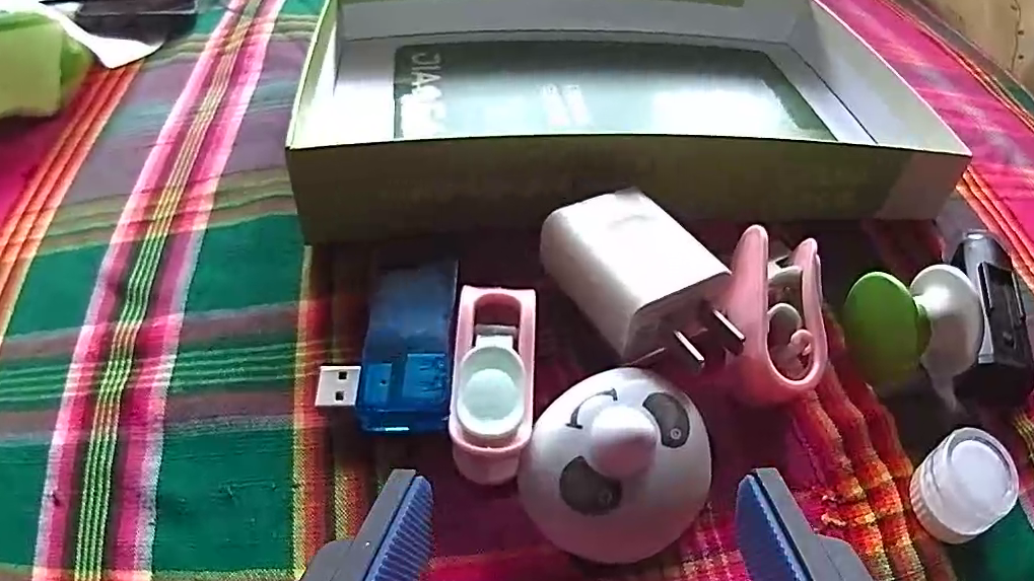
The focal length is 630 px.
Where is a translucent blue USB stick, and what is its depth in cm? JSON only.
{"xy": [406, 357], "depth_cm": 13.8}
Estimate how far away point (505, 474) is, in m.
0.133
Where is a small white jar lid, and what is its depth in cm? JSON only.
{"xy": [963, 482], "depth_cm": 13.3}
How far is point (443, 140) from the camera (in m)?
0.157
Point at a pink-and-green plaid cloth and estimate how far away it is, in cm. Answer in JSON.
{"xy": [75, 362], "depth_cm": 14.0}
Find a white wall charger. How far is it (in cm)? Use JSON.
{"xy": [633, 274], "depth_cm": 14.4}
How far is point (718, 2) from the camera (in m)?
0.286
